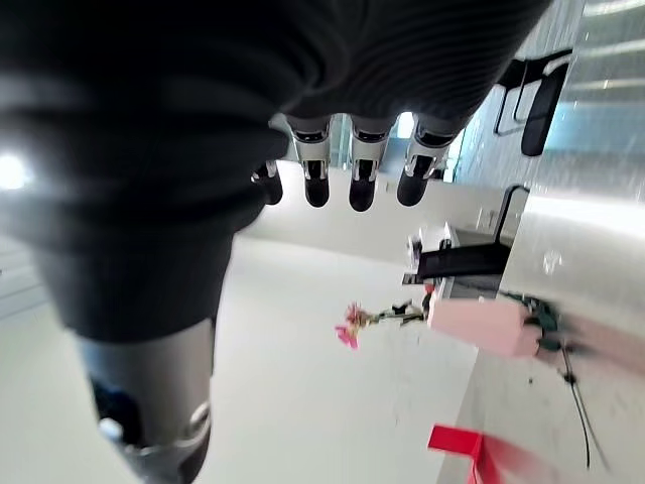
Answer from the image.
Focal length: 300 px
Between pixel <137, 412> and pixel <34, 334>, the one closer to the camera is pixel <137, 412>.
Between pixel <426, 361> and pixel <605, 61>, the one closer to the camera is pixel <605, 61>.
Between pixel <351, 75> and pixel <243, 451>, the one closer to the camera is pixel <351, 75>.
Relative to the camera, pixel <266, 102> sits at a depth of 53 millimeters.
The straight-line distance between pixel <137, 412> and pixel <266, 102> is 66 millimeters.
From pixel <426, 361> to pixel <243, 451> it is 784 millimeters.
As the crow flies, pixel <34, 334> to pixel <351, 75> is 2058 millimeters.
